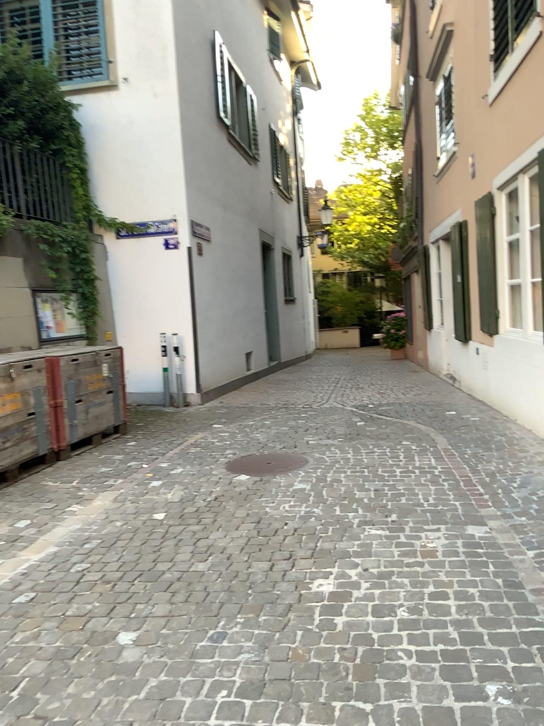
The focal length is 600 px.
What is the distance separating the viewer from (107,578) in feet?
9.54

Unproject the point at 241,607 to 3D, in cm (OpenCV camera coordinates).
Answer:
(-12, 105, 250)

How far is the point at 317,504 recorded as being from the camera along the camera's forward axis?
12.2ft

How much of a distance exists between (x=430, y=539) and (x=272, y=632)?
1080 mm

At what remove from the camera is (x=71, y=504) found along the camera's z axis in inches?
162

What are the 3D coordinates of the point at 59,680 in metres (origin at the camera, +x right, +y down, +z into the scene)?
(-0.74, 1.15, 2.12)

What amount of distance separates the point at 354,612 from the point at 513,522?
1227mm

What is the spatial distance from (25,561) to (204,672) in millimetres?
1584

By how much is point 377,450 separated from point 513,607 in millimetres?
2646

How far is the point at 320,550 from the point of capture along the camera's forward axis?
3.01 metres

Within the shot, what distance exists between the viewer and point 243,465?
15.6 ft

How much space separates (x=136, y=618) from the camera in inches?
98.2

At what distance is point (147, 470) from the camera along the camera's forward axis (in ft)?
15.9

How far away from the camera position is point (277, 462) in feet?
15.8

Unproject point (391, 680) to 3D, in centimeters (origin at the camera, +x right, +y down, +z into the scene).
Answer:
(38, 104, 192)

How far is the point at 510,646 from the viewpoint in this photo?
205 cm
